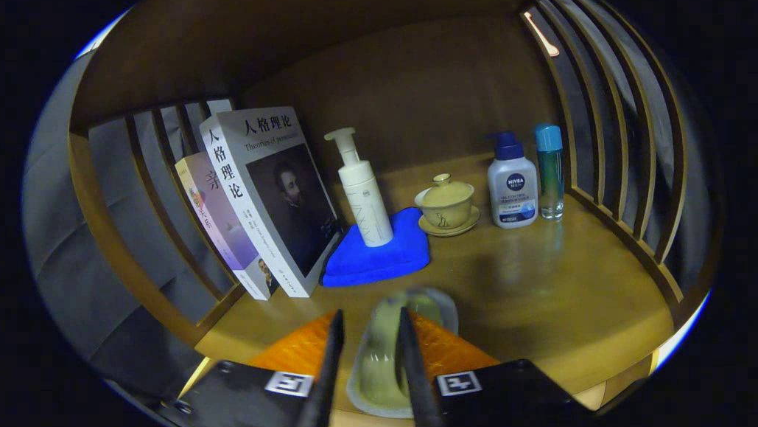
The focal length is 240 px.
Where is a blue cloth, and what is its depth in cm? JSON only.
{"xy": [362, 264], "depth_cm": 27.8}
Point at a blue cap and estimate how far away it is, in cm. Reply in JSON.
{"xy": [545, 131], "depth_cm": 21.0}
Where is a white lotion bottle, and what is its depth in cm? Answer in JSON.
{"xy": [513, 172], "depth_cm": 24.2}
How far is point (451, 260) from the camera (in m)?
0.265
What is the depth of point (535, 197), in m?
0.252
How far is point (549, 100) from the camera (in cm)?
24.7
